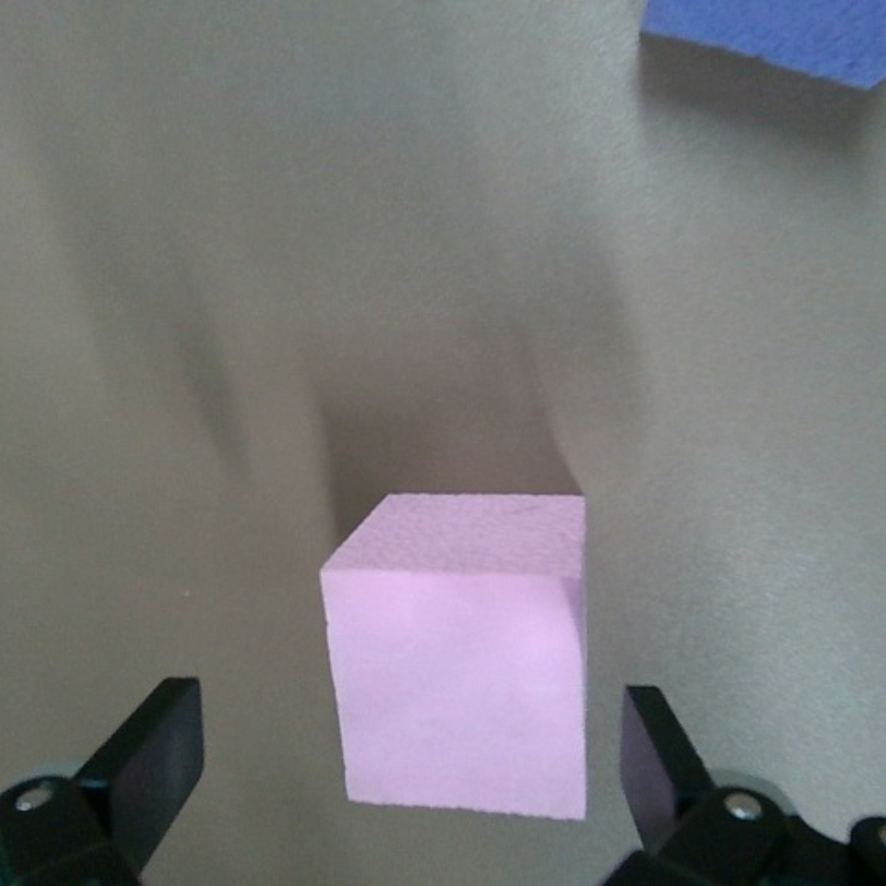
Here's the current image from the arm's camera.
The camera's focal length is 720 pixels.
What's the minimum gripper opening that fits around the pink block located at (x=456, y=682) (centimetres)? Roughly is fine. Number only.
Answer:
6
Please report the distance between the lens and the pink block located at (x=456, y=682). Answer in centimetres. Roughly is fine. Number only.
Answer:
16
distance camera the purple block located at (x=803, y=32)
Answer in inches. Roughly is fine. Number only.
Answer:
6
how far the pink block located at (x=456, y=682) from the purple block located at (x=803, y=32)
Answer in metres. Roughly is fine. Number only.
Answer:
0.16
